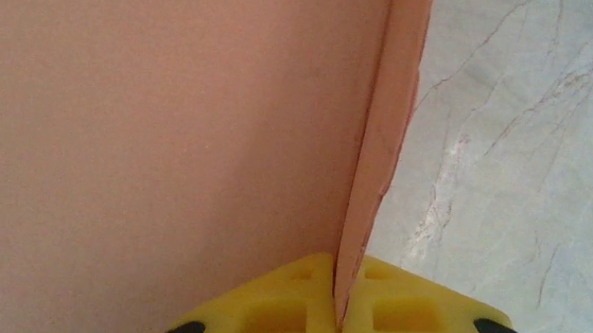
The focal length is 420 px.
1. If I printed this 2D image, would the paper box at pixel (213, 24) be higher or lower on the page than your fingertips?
higher
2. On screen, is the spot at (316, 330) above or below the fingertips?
below
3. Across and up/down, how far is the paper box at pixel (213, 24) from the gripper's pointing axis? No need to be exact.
left by 31 millimeters, up by 48 millimeters
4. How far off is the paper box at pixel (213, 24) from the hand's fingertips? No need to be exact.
67 millimeters
